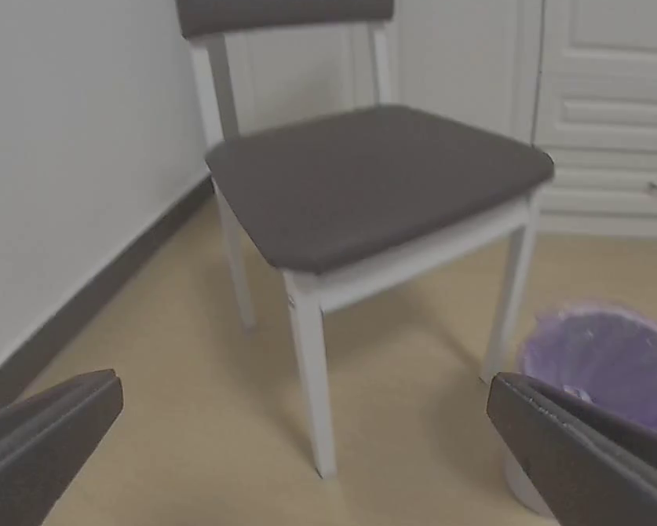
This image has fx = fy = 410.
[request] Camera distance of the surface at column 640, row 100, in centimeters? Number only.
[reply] 78.5
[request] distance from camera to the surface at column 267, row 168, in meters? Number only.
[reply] 0.498
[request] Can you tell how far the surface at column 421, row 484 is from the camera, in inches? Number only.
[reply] 23.3
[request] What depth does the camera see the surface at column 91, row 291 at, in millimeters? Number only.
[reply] 894
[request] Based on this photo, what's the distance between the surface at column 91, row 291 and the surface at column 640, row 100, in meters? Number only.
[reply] 1.396
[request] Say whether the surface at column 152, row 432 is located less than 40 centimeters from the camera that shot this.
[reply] no
